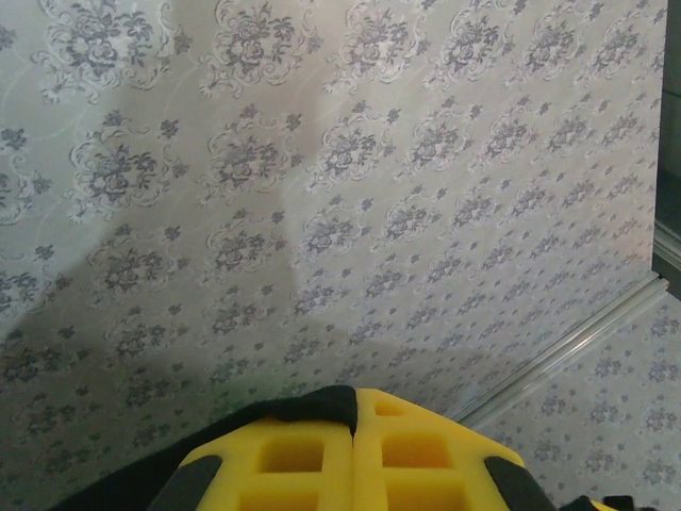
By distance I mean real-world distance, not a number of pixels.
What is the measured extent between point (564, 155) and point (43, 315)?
539mm

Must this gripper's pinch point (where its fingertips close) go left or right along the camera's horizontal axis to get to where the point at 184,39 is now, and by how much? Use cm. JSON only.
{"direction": "left", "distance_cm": 9.9}

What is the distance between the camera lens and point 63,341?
0.355 meters

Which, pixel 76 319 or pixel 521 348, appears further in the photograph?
pixel 521 348

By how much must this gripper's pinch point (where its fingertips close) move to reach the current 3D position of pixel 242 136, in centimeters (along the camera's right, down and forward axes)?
(-7.7, -12.2, 21.2)

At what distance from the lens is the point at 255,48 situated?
10.62 inches

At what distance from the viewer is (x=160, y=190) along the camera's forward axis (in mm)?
305

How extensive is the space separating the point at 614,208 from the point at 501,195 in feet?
0.798

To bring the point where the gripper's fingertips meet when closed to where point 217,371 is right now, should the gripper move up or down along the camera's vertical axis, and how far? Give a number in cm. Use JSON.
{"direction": "down", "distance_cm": 9.4}

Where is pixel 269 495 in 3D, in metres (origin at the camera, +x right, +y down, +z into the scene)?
(-0.011, 0.034, 0.059)

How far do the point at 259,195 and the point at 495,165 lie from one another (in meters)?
0.252

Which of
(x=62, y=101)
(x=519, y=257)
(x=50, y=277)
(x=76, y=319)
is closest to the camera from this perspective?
(x=62, y=101)

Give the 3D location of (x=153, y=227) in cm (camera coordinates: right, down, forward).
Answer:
(-14.9, -2.2, 32.2)

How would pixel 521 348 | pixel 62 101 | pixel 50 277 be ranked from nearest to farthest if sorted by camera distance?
pixel 62 101, pixel 50 277, pixel 521 348

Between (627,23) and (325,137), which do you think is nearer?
(325,137)

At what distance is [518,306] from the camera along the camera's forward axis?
678 mm

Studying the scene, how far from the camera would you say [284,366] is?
515 mm

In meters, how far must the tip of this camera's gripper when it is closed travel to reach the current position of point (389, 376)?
0.581

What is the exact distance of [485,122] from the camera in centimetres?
39.3

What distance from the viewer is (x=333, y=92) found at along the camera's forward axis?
312 mm

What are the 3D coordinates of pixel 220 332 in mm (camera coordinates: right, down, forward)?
(-128, 79, 429)

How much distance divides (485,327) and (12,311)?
60.8 centimetres

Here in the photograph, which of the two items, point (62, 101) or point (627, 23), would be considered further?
point (627, 23)

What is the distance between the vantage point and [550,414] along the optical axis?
32.56 inches

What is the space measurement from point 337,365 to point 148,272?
299 millimetres

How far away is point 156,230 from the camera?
0.325 m

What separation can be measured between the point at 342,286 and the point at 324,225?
95mm
